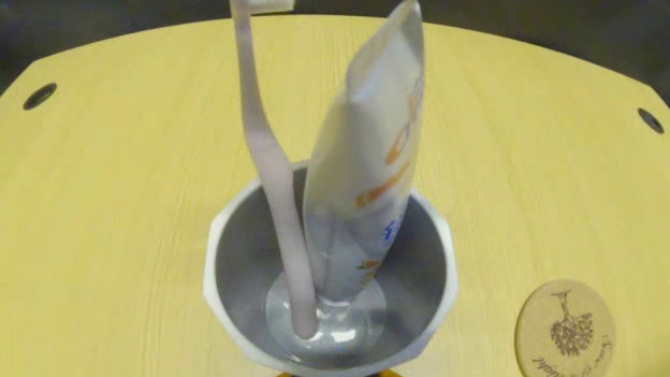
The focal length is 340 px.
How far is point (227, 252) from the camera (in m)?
0.110
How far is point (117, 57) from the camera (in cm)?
34.1
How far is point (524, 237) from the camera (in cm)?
23.2
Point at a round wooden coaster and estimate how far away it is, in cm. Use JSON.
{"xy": [566, 327], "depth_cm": 19.7}
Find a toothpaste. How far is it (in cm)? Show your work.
Pixel: (361, 168)
Opposite edges: (319, 134), (416, 151)
Apparent size = sqrt((416 - 319)^2 + (151 - 134)^2) = 98 px
Physical size: about 2.2 cm
Distance from the camera = focal length * physical size / apparent size = 340 * 2.2 / 98 = 7.6 cm
